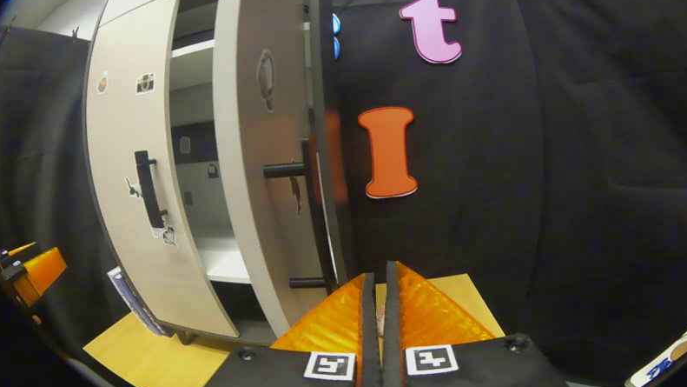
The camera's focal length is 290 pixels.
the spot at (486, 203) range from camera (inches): 14.0
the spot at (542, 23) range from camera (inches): 9.7
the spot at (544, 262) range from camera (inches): 13.7
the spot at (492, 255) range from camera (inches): 14.7
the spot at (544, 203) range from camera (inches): 13.1
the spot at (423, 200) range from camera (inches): 14.4
